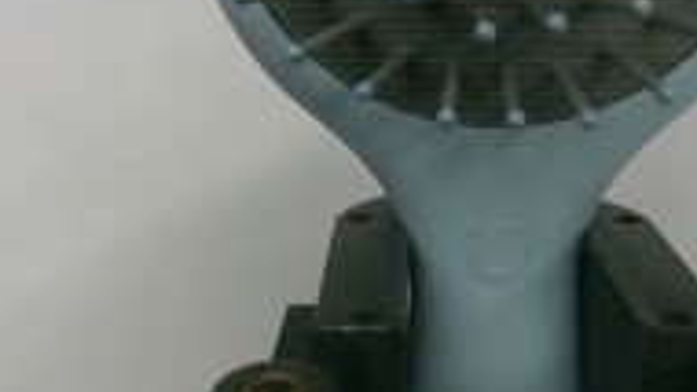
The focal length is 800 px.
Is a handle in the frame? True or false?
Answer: True
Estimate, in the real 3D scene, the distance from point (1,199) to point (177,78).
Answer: Around 51 mm, point to point.
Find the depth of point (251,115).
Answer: Somewhere near 198 mm.
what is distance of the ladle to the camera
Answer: I can't see the ladle here.
